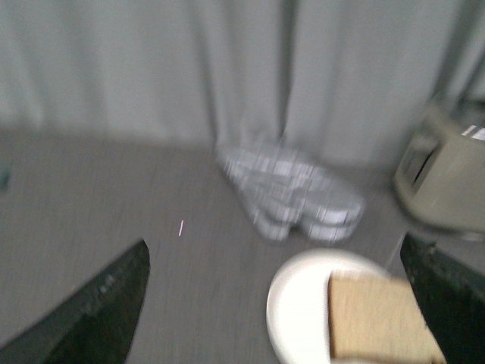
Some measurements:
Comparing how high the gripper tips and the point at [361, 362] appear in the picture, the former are higher.
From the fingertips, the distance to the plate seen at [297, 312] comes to 12.3 inches.
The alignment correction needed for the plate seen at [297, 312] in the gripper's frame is 2.3 inches right and 10.1 inches down.
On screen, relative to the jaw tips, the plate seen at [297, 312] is lower.
